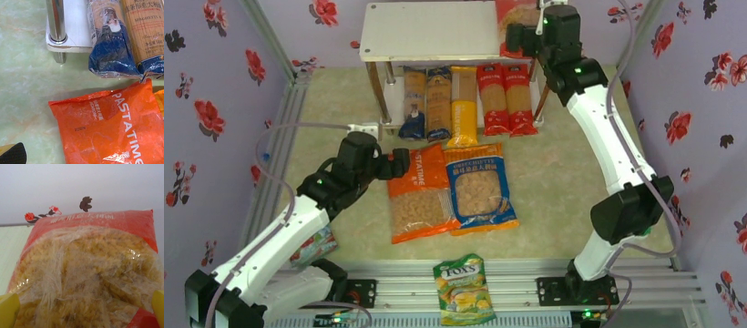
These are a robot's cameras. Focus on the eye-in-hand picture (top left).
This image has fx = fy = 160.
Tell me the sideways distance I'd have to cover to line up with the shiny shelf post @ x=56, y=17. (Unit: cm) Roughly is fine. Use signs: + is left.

7

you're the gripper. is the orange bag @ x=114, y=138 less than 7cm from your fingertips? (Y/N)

N

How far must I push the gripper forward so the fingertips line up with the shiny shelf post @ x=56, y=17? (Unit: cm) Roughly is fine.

18

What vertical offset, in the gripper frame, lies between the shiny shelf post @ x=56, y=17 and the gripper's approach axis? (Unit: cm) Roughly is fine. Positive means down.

-5

